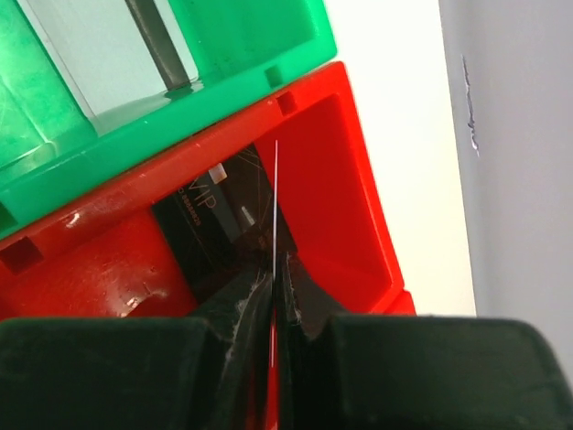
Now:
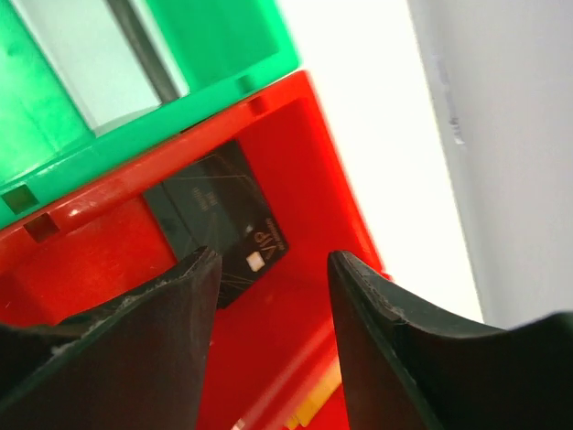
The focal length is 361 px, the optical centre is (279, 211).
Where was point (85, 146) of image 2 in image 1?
[77, 151]
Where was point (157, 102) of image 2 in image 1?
[163, 88]
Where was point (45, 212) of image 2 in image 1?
[24, 236]
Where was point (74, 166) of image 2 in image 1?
[63, 177]
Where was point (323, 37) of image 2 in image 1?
[348, 19]
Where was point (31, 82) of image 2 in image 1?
[13, 55]
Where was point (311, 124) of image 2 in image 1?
[342, 126]
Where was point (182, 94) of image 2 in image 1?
[190, 78]
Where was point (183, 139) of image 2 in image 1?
[198, 143]
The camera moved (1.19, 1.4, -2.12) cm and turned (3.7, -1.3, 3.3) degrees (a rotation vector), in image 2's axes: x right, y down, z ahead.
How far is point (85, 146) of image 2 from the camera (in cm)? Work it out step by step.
In image 1: (77, 151)
Lens distortion: small
Corrected for the turn = (77, 151) rotated by (-3.7, 1.3, -3.3) degrees = (87, 187)
Shift in y = 187 − 146 = 41 px
Pixels from centre = 187 − 211 = -24 px
Depth = (focal length × move down − pixels from centre × move ahead) ÷ shift = (361 × 1.4 − (-24) × (-2.12)) ÷ 41 = (505.4 − 50.88) ÷ 41 = 454.52 ÷ 41 = 11.1 cm
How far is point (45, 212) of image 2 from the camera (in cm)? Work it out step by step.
In image 1: (24, 236)
Lens distortion: small
Corrected for the turn = (24, 236) rotated by (-3.7, 1.3, -3.3) degrees = (37, 273)
Shift in y = 273 − 212 = 61 px
Pixels from centre = 273 − 211 = 62 px
Depth = (focal length × move down − pixels from centre × move ahead) ÷ shift = (361 × 1.4 − 62 × (-2.12)) ÷ 61 = (505.4 − (-131.44)) ÷ 61 = 636.84 ÷ 61 = 10.4 cm
